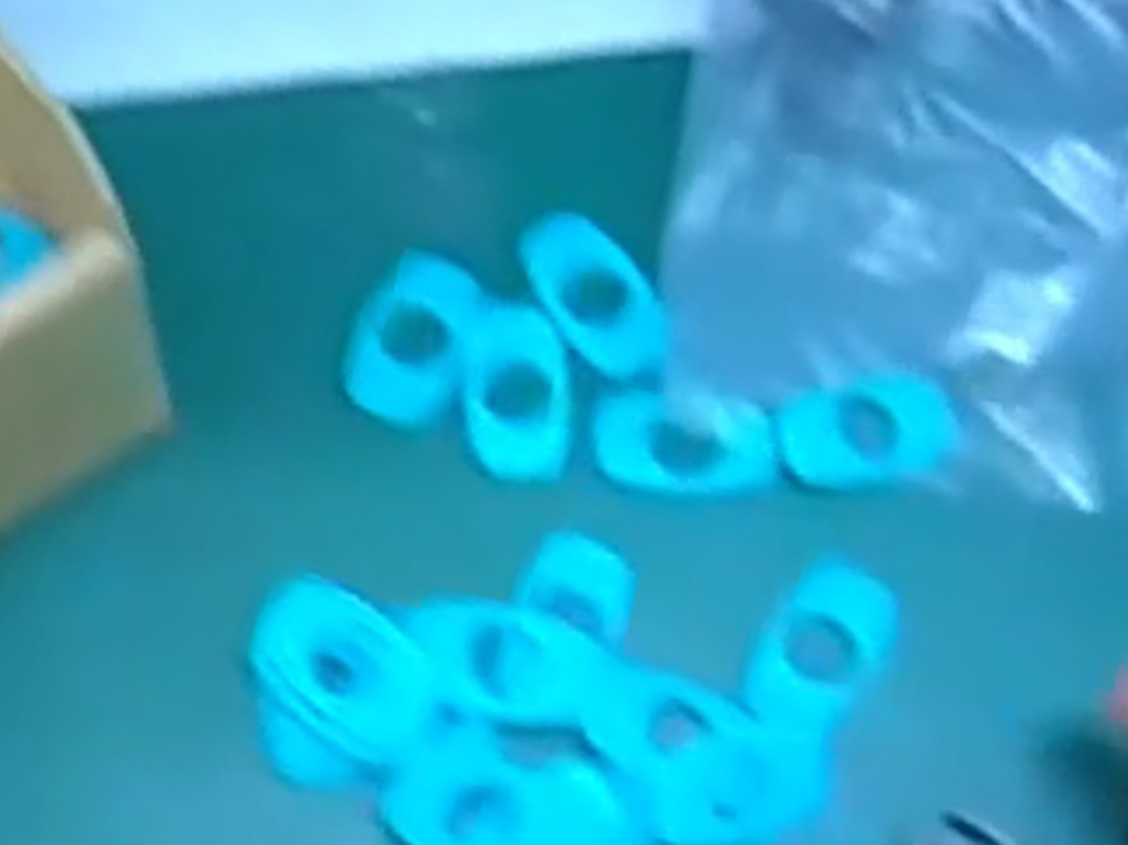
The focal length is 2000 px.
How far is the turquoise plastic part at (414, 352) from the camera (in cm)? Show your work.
Endpoints: (447, 258), (384, 422)
Actual span ≈ 3.3 cm
Span in the image = √((447 - 384)² + (422 - 258)²) = 176 px
Distance = focal length · actual span / span in the image = 2000 · 3.3 / 176 = 37.5 cm
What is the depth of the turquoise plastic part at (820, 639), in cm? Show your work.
Endpoints: (868, 574), (773, 726)
Actual span ≈ 3.2 cm
Span in the image = √((868 - 773)² + (726 - 574)²) = 179 px
Distance = focal length · actual span / span in the image = 2000 · 3.2 / 179 = 35.8 cm
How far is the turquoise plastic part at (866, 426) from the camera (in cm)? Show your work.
Endpoints: (779, 456), (955, 415)
Actual span ≈ 3.4 cm
Span in the image = √((955 - 779)² + (456 - 415)²) = 181 px
Distance = focal length · actual span / span in the image = 2000 · 3.4 / 181 = 37.6 cm
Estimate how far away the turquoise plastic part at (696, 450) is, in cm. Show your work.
Endpoints: (590, 429), (778, 466)
Actual span ≈ 3.5 cm
Span in the image = √((778 - 590)² + (466 - 429)²) = 192 px
Distance = focal length · actual span / span in the image = 2000 · 3.5 / 192 = 36.5 cm
